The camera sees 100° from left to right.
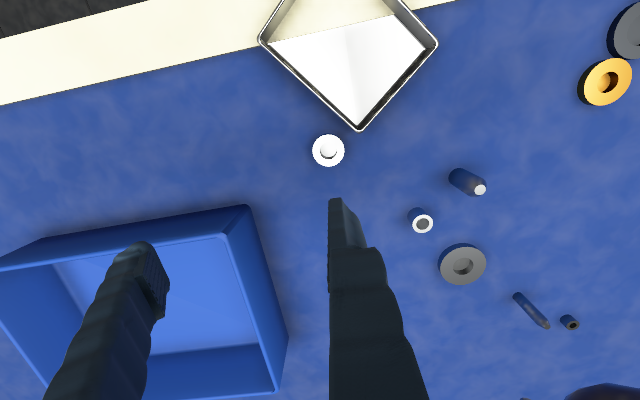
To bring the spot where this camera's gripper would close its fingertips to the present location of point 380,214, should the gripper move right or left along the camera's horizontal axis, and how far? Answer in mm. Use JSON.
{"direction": "right", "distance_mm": 82}

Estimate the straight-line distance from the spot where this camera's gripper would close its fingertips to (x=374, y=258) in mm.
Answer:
87

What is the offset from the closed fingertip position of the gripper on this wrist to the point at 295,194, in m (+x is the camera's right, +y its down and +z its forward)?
(-0.044, -0.024, 0.201)

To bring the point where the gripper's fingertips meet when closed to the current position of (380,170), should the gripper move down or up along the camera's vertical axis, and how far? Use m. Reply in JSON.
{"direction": "up", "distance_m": 0.057}

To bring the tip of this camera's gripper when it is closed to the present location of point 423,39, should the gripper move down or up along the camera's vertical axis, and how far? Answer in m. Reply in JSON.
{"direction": "up", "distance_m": 0.200}

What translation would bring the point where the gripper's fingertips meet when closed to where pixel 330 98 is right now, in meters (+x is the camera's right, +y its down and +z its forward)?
(0.005, -0.146, 0.150)

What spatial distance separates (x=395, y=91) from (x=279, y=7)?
15.5cm

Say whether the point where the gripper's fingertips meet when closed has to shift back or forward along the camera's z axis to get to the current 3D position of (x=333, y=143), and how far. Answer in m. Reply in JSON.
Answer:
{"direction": "forward", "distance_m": 0.156}

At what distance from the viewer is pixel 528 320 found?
1.486 feet

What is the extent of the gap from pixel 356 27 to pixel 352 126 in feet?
0.38

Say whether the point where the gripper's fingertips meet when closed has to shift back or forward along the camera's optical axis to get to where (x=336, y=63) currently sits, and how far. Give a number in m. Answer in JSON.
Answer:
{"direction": "forward", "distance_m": 0.136}

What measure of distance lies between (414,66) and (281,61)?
0.506 ft

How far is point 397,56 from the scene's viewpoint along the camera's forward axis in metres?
0.32

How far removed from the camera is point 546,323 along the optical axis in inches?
14.83

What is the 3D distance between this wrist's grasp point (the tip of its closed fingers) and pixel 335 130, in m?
0.20

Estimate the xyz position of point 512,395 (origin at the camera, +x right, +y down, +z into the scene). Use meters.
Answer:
(0.370, 0.375, 0.514)

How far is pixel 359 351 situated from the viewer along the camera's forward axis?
0.229ft

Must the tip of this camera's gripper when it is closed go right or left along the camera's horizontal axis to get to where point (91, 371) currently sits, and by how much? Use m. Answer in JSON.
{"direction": "left", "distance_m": 0.081}

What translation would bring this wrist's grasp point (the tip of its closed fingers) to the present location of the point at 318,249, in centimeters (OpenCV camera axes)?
(-1.1, 6.3, 23.0)

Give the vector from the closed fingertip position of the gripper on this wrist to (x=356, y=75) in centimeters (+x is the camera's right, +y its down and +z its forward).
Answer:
(3.7, -17.0, 14.0)
